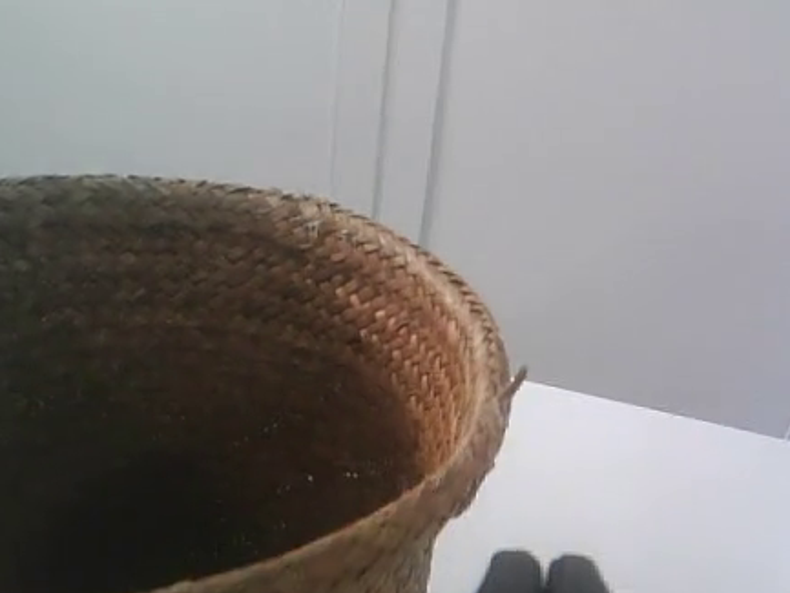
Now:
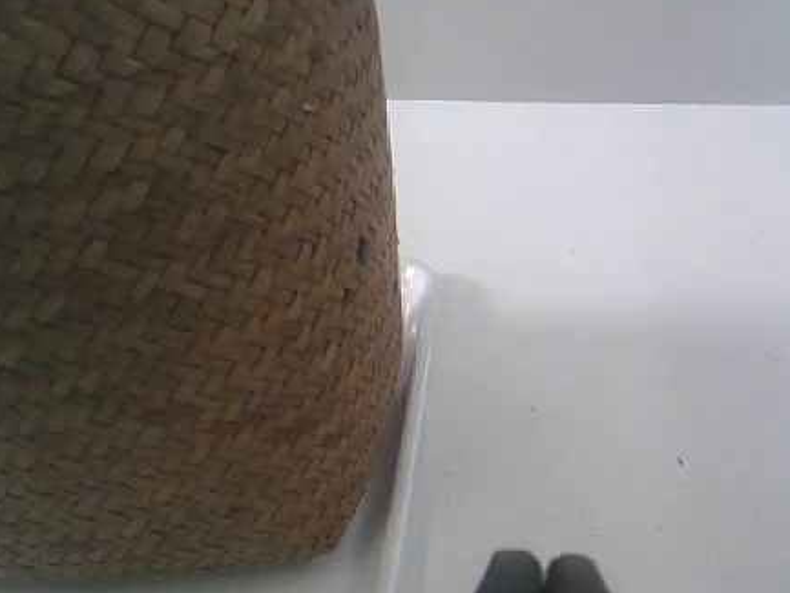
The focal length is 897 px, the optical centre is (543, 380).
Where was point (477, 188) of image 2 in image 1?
[510, 489]
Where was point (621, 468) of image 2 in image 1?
out of view
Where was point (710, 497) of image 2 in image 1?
out of view
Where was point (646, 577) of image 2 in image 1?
out of view
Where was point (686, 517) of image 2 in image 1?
out of view
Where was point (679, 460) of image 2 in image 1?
out of view
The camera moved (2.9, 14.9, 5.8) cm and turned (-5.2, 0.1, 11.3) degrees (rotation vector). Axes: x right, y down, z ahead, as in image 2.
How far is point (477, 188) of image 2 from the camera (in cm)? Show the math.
In image 1: (510, 489)
Lens distortion: small
Without the rotation = (510, 489) rotated by (5.2, -0.1, -11.3) degrees = (523, 412)
Disparity in y = 412 - 188 = 224 px
Pixels from centre = 412 - 380 = 32 px
Depth = (focal length * move down - pixels from centre * move ahead) / disparity = (897 * 14.9 - 32 * 5.8) / 224 = (13365.3 - 185.6) / 224 = 13179.7 / 224 = 58.8 cm
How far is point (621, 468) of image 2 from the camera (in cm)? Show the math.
In image 1: out of view, so can't triangulate
Estimated depth ≈ 37.7 cm
